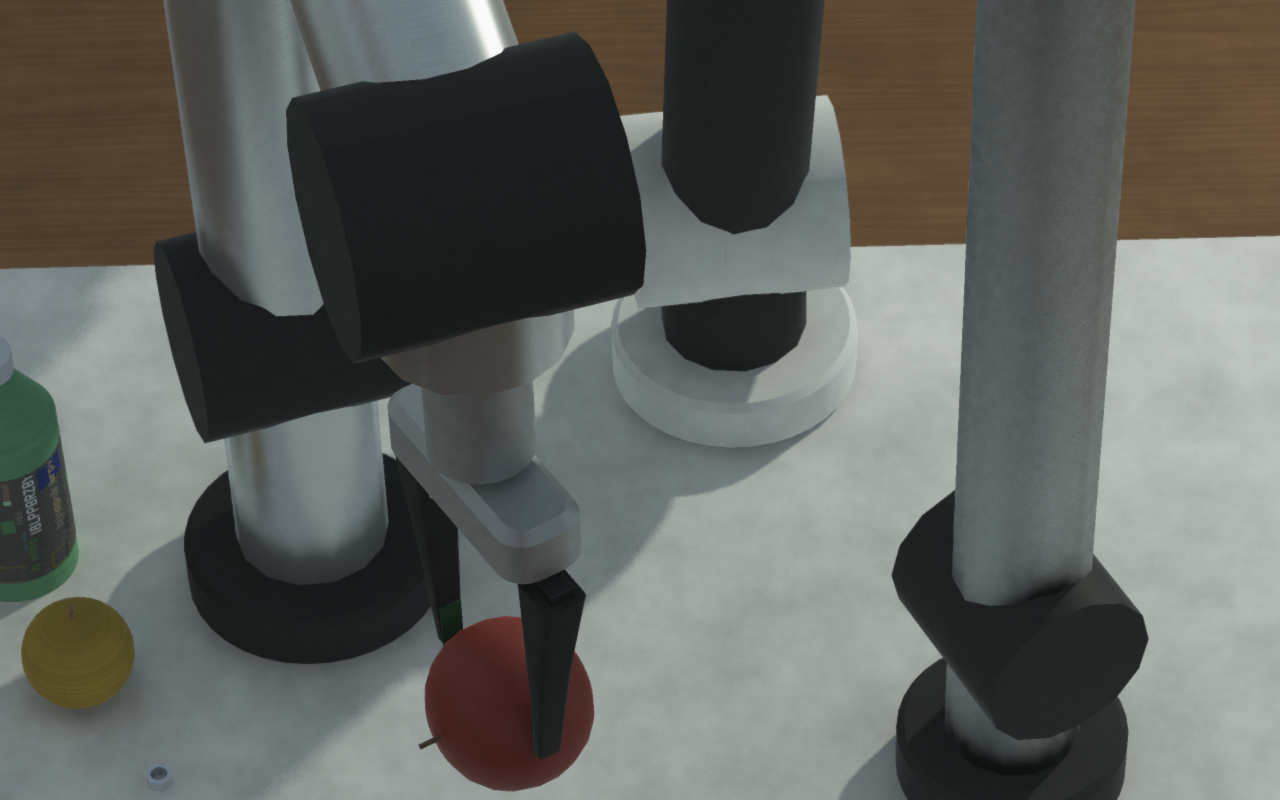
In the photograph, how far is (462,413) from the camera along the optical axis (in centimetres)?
183.1

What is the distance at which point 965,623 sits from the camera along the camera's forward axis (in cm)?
223.5

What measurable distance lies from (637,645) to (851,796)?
0.15m

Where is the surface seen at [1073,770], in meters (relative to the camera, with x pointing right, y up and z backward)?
(0.223, -0.191, -2.313)

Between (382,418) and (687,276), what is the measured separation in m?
0.22

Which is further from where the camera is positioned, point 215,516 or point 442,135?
point 215,516

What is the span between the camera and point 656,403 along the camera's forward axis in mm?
2521

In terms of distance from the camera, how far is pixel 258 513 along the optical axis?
7.829ft

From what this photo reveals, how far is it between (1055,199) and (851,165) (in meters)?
1.60

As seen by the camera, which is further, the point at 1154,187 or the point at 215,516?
the point at 1154,187

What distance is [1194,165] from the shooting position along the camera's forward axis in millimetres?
3616

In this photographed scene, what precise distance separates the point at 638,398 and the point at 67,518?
1.079ft

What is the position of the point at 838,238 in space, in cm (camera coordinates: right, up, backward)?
(10.8, 8.8, -244.4)

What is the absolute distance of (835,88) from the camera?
145.34 inches

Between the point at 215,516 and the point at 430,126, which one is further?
the point at 215,516

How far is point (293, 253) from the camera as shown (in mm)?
2251

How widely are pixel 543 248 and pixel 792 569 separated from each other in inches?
29.48

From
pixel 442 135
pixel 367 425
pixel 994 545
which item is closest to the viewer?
pixel 442 135

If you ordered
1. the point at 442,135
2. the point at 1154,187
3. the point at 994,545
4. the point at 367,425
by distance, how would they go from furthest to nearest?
the point at 1154,187 → the point at 367,425 → the point at 994,545 → the point at 442,135

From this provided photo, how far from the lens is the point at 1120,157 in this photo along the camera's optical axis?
203.6cm

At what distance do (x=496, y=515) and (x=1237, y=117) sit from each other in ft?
6.25

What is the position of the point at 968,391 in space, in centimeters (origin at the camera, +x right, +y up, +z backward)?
(15.7, 0.4, -214.2)

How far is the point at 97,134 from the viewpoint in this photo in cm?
367.2
